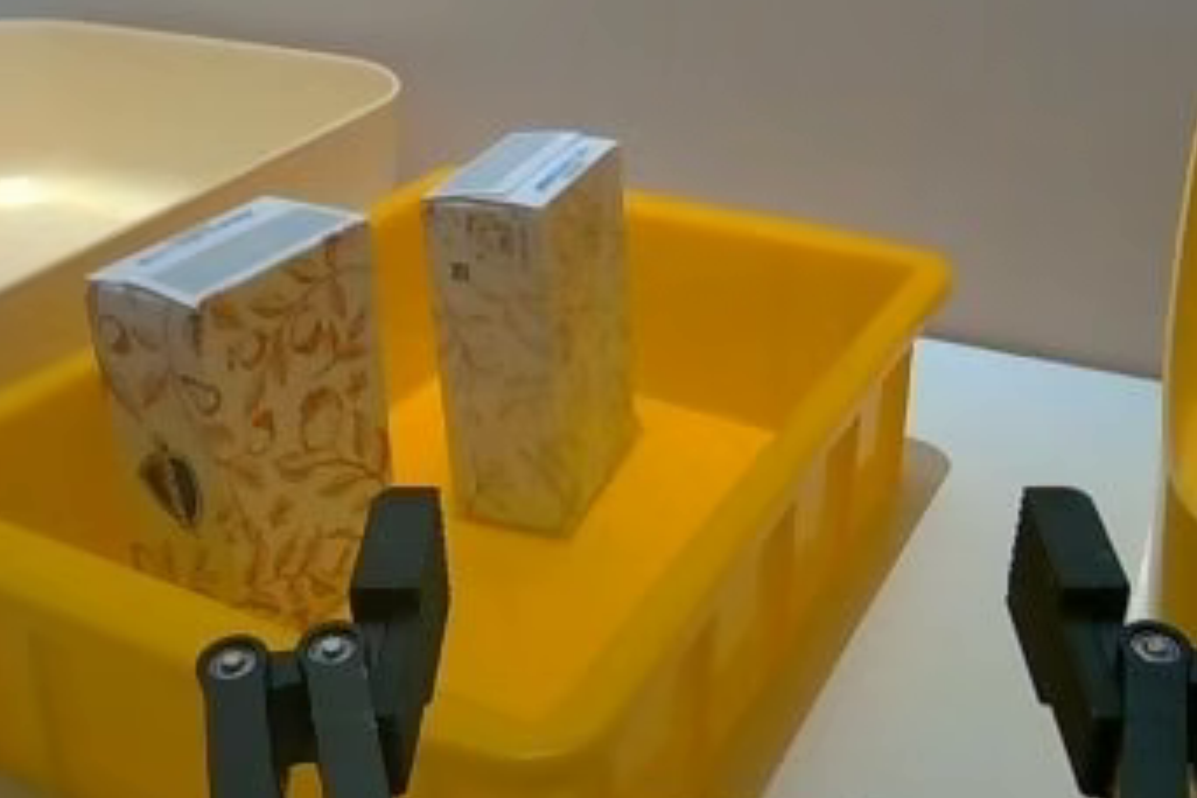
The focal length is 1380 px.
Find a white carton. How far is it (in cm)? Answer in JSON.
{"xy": [523, 232], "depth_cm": 35.3}
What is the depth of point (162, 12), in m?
0.62
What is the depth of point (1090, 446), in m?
0.45
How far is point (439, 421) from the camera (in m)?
0.45
